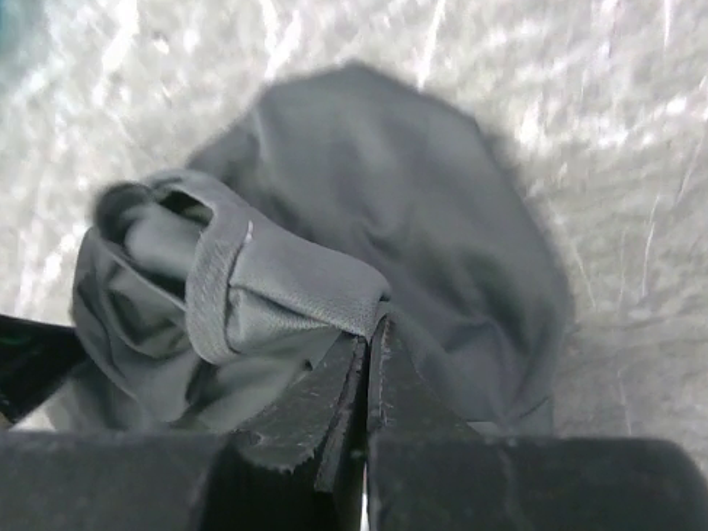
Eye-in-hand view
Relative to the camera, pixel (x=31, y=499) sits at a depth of 3.3 cm.
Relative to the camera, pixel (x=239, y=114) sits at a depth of 38.4 cm.
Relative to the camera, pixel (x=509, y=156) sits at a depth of 29.9 cm.
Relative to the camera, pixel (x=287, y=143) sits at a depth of 32.4 cm.
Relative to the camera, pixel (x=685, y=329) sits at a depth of 25.3 cm.
